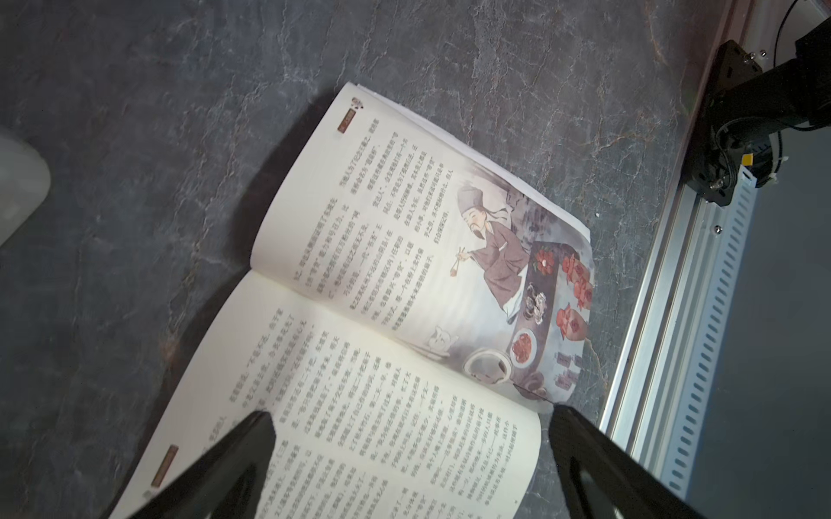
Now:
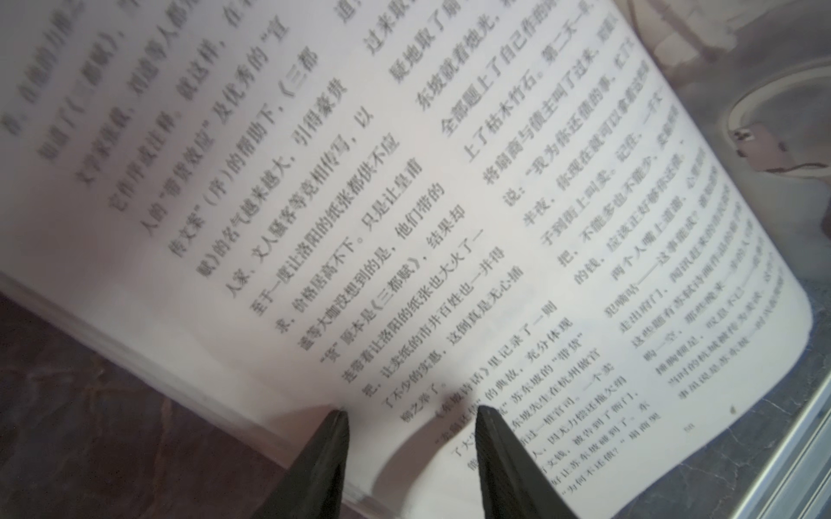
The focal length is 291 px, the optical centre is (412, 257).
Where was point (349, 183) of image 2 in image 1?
[309, 475]
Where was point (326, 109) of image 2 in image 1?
[295, 456]
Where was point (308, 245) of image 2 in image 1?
[297, 501]
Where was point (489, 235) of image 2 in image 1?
[369, 471]
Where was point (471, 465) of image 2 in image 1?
out of view
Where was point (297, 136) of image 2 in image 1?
[286, 468]
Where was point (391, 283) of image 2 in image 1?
[334, 503]
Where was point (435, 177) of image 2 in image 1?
[341, 461]
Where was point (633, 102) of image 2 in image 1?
[411, 404]
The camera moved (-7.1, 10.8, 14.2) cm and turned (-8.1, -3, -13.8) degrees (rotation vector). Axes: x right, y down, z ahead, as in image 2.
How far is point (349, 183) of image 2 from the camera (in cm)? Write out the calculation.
Match in image 1: (309, 475)
Lens distortion: small, but non-square pixels can throw off triangulation
Depth ~ 7.5 cm
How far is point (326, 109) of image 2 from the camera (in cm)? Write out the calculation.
Match in image 1: (295, 456)
Lens distortion: small, but non-square pixels can throw off triangulation
Depth ~ 7.0 cm
